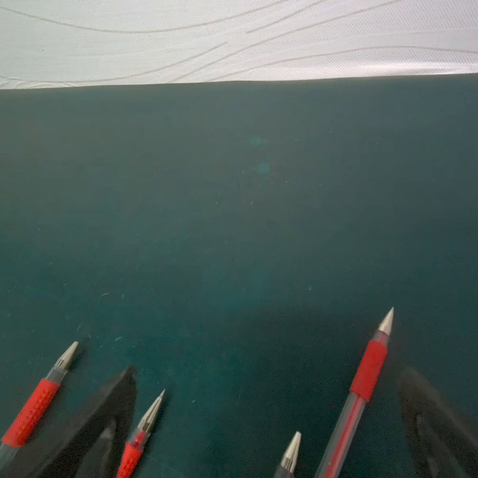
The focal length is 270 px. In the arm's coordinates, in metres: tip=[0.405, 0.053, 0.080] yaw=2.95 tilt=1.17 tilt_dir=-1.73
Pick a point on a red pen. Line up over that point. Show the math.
Red pen: at (15, 437)
Where the gripper would land: (270, 419)
Offset right in the image ≈ -0.139 m
Offset up in the image ≈ -0.008 m
Image right, in the arm's axes = (cos(yaw), sin(yaw)) = (cos(2.95), sin(2.95)) = (-0.982, 0.190)
Image up, in the arm's axes = (-sin(yaw), cos(yaw)) = (-0.190, -0.982)
Move = offset right · image right + offset up · image up = -0.139 · (-0.982, 0.190) + (-0.008) · (-0.190, -0.982) = (0.138, -0.019) m
Goal = tip + move = (0.405, 0.053) + (0.138, -0.019) = (0.543, 0.034) m
Length of the move = √(0.138² + (-0.019)²) = 0.139 m
Lined up before the move (within 0.02 m)? 0.139 ≥ 0.02, so no
